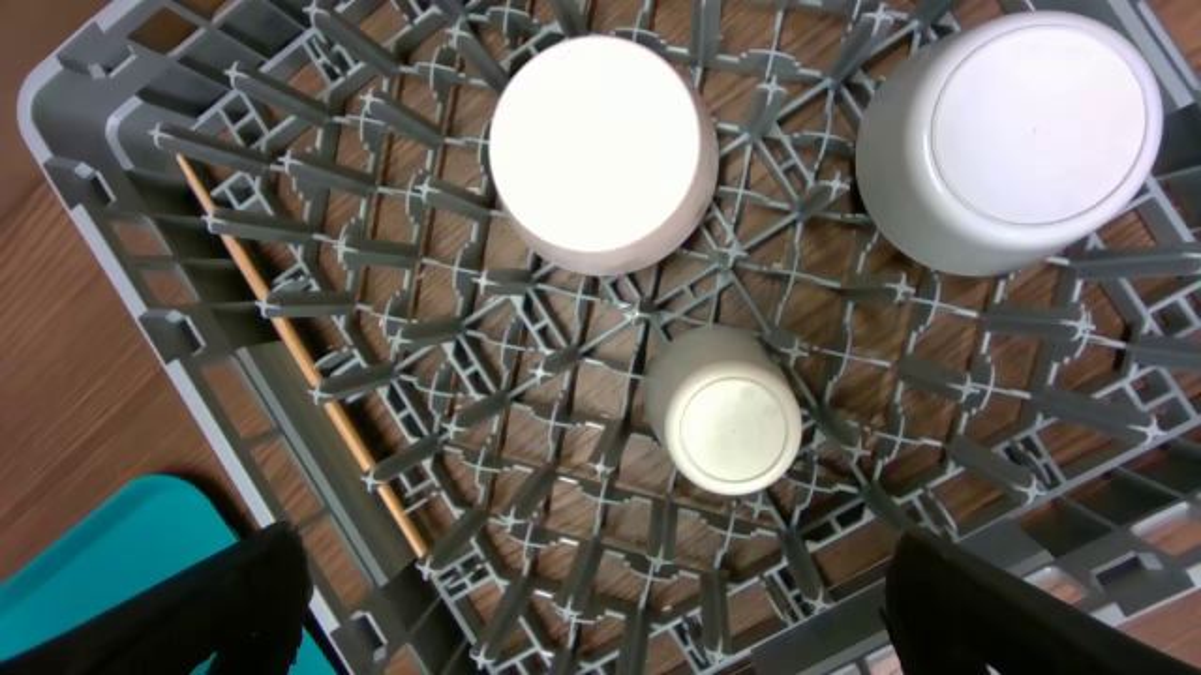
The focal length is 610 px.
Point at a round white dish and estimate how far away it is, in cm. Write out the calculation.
Position in the image: (601, 152)
Edge pixels: (538, 55), (667, 253)
Span in the image = sqrt((667 - 538)^2 + (253 - 55)^2) = 236 px
Real span: about 10.9 cm
Depth = focal length * real span / span in the image = 610 * 10.9 / 236 = 28.2 cm
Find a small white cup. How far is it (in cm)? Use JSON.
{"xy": [723, 422], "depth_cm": 25.4}
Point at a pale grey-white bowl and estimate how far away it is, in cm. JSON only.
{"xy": [1016, 139], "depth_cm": 24.6}
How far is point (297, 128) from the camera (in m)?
0.38
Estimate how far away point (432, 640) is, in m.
0.36
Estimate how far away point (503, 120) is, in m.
0.28
